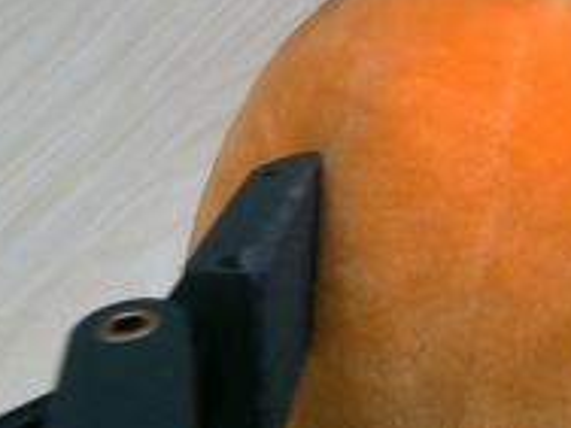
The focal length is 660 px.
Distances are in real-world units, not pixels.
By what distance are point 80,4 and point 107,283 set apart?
18.7cm

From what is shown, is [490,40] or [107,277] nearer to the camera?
[490,40]

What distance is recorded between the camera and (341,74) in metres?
0.10

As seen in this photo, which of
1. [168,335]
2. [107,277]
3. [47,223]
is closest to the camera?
[168,335]

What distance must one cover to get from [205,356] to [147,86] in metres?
0.24

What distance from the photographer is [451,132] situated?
0.275 feet

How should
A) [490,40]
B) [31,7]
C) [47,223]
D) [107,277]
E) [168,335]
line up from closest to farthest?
[168,335] → [490,40] → [107,277] → [47,223] → [31,7]

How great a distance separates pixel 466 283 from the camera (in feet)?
0.26

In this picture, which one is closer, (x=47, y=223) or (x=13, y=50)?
(x=47, y=223)

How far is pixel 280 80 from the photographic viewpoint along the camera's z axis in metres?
0.11

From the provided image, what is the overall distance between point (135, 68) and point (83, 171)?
0.07 metres

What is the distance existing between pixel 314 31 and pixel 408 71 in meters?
0.03

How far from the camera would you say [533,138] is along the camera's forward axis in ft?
0.27

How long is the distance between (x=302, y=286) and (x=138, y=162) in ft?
0.61

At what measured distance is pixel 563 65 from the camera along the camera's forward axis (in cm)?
8.5

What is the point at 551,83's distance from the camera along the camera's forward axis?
84 mm

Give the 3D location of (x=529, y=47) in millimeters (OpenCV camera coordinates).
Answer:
(34, -23, 86)

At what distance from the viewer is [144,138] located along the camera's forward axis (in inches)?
10.57

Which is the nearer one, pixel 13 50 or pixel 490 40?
pixel 490 40

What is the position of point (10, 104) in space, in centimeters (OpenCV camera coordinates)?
(-10.9, -4.5, 29.3)

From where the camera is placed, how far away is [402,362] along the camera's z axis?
0.266ft

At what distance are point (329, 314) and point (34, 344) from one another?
14.3cm

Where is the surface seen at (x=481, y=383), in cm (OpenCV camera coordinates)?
(2.4, 2.1, 7.8)
